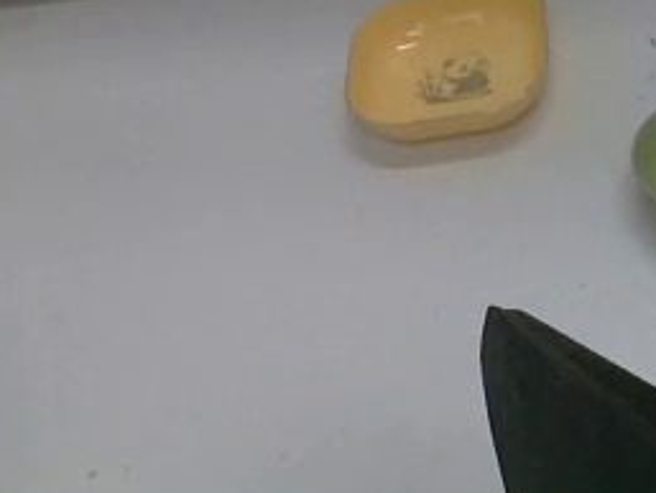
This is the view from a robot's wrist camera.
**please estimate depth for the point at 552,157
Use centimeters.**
67.8 cm or so.

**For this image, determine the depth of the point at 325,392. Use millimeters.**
618 mm, roughly.

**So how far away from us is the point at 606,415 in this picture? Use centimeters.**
10.5 cm from the camera.

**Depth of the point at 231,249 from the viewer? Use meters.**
Maybe 0.716 m.

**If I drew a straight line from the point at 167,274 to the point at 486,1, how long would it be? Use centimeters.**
30.9 cm

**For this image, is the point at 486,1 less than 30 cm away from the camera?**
Nope.

